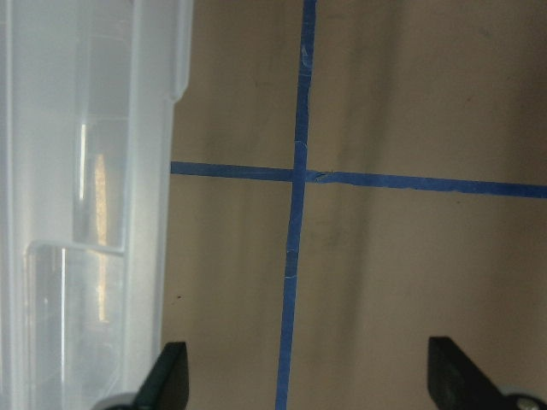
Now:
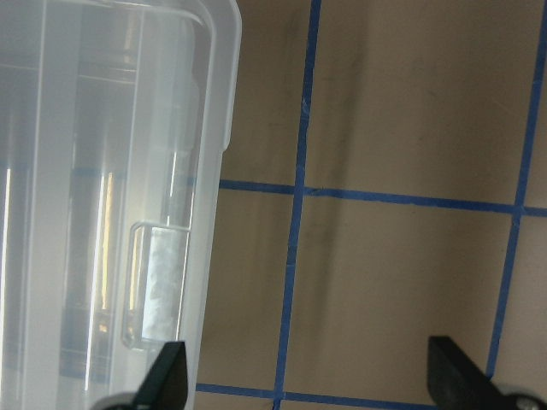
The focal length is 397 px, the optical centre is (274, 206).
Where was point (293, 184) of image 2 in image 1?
[291, 167]
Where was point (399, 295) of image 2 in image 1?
[437, 313]
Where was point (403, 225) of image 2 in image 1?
[443, 221]
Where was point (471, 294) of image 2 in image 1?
[534, 310]
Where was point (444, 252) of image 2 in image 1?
[499, 255]
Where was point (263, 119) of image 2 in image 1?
[247, 77]
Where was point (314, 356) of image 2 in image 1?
[324, 393]
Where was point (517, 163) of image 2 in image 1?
out of view
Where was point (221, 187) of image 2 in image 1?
[193, 173]
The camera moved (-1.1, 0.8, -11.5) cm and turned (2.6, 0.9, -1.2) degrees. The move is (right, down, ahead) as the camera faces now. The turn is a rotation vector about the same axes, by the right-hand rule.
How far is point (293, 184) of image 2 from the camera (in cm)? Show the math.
Match in image 1: (291, 167)
Lens distortion: small
Without the rotation = (291, 167) rotated by (-2.6, -0.9, 1.2) degrees = (285, 185)
Shift in x = 285 - 293 = -8 px, too small to triangulate
Depth by eye ≈ 42.8 cm
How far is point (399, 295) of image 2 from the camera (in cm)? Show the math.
Match in image 1: (437, 313)
Lens distortion: small
Without the rotation = (437, 313) rotated by (-2.6, -0.9, 1.2) degrees = (429, 335)
Shift in y = 335 - 295 = 40 px
Pixels from centre = 335 - 206 = 129 px
Depth = (focal length · move down - pixels from centre · move ahead) / shift = (397 · 0.8 - 129 · (-11.5)) / 40 = (317.6 - (-1483.5)) / 40 = 1801.1 / 40 = 45.0 cm
